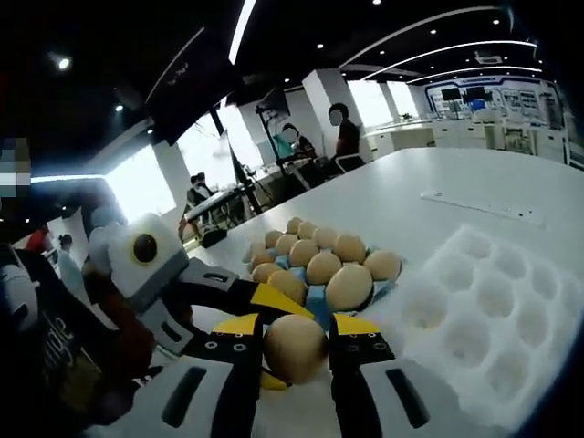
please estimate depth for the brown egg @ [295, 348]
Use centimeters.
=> about 8.6 cm
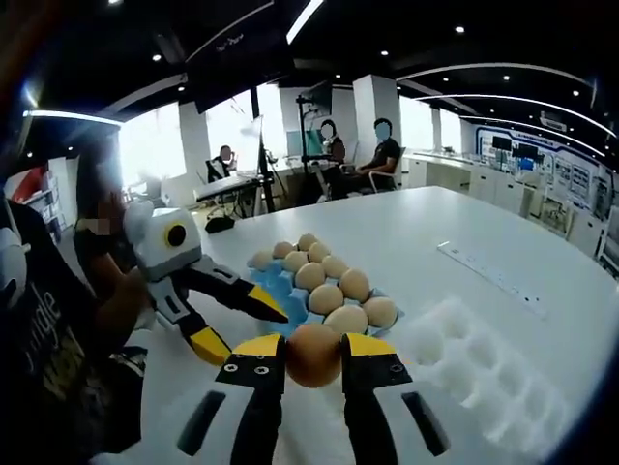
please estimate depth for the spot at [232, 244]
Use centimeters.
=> about 50.4 cm
